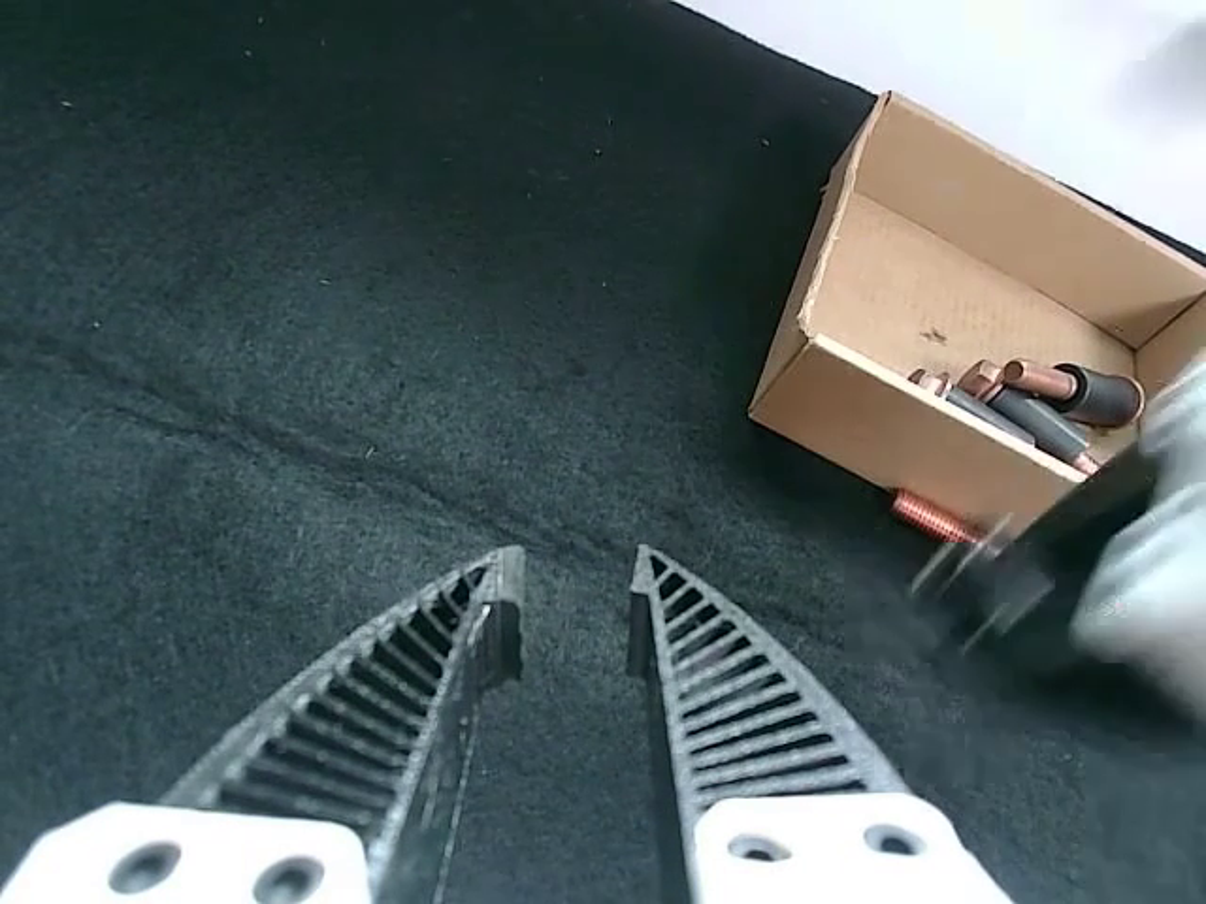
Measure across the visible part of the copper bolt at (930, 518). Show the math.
True span ~ 2.6 cm
Endpoints: (894, 499), (972, 541)
Apparent span = sqrt((972 - 894)**2 + (541 - 499)**2) = 89 px
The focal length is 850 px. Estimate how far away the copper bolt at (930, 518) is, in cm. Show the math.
Depth = focal length * true span / apparent span = 850 * 2.6 / 89 = 24.8 cm
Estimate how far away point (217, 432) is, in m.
0.18
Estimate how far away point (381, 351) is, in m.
0.21
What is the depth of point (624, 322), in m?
0.24
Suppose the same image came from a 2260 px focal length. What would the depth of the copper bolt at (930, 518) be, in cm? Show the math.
Depth = focal length * true span / apparent span = 2260 * 2.6 / 89 = 66.0 cm
